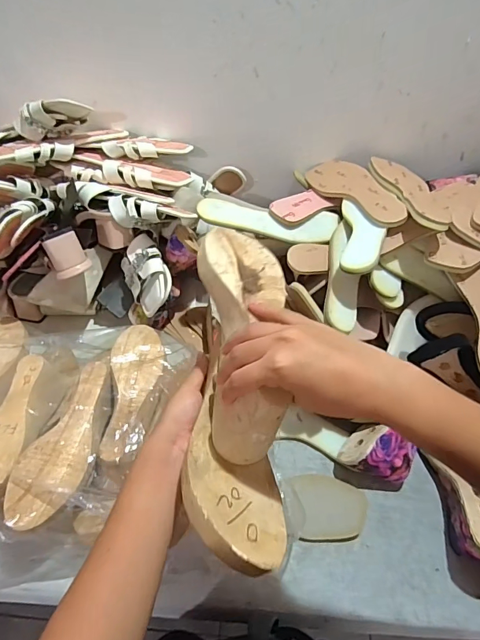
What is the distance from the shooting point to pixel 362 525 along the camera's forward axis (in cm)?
56.6

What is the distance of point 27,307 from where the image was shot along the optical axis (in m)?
0.717

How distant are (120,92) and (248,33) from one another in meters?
0.245

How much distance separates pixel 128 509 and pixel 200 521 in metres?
0.078

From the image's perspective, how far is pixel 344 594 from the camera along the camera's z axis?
1.700ft

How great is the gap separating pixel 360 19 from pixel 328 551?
2.491ft

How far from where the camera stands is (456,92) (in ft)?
2.197

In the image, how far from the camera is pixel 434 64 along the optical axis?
2.099 feet

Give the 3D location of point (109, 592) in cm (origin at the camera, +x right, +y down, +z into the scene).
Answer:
(-10.0, 20.9, 31.3)

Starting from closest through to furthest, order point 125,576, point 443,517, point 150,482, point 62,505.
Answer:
1. point 125,576
2. point 150,482
3. point 62,505
4. point 443,517

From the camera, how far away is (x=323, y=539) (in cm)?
55.4

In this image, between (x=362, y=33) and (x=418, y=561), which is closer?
(x=418, y=561)

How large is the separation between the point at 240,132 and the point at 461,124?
384 mm

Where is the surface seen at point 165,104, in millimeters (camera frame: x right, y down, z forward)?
(-131, -381, 722)

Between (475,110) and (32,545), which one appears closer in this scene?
(32,545)

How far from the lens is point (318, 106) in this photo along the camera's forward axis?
699mm

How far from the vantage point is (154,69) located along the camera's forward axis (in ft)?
2.261

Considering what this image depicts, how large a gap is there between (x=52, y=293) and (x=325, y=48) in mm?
582

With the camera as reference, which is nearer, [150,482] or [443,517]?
[150,482]

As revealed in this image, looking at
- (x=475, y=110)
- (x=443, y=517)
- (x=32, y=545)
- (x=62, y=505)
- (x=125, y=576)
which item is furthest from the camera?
(x=475, y=110)

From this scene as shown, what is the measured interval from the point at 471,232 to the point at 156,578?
590 millimetres

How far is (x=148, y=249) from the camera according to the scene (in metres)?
0.653

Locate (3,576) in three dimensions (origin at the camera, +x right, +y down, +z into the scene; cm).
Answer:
(-28.8, 31.2, 49.8)
